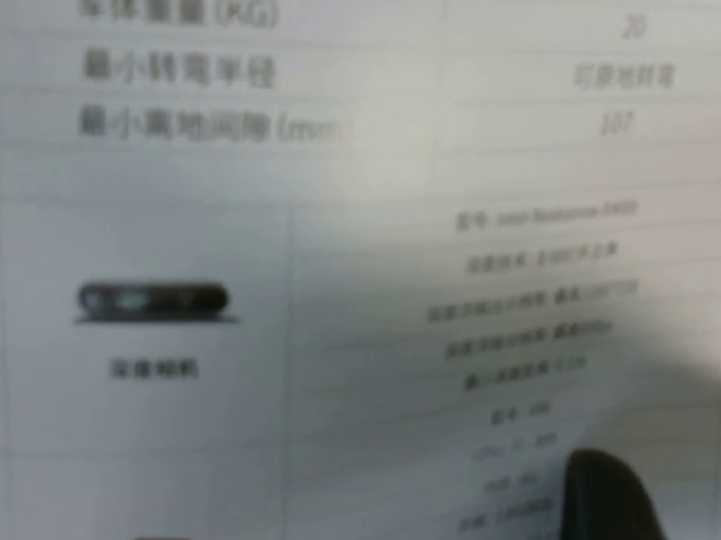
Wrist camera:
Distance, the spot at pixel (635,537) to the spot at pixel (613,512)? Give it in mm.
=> About 5 millimetres, straight-line.
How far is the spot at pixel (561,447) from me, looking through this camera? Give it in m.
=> About 0.123 metres from the camera.
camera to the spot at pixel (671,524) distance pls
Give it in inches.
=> Approximately 5.0 inches.
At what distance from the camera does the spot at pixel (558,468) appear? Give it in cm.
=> Maybe 12.4 centimetres.
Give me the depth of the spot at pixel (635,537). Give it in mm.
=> It's 91 millimetres away.
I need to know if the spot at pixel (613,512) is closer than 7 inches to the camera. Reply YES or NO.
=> YES
